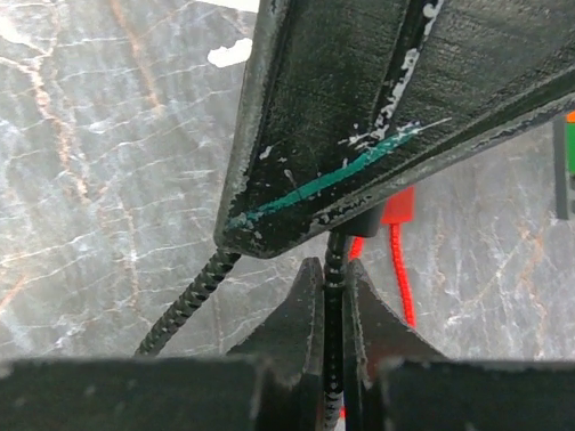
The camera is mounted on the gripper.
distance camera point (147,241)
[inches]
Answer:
It's 8.5 in away.
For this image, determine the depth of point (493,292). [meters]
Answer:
It's roughly 0.298 m from the lens.
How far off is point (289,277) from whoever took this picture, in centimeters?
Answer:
24.3 cm from the camera.
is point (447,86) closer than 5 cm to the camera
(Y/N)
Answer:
N
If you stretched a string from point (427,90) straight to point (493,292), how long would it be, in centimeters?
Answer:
I'd say 25.2 cm.
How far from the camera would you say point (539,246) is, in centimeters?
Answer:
The depth is 30.9 cm.
